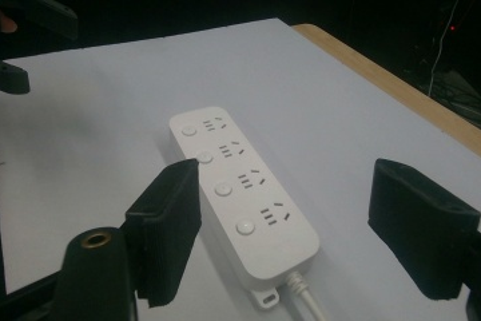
Determine whether the power strip @ column 265, row 232 is narrower than 5 inches. (yes/no) Yes
Could you estimate how far the power strip @ column 265, row 232 is from the camera, in inches? Leave out the unit. 9.3
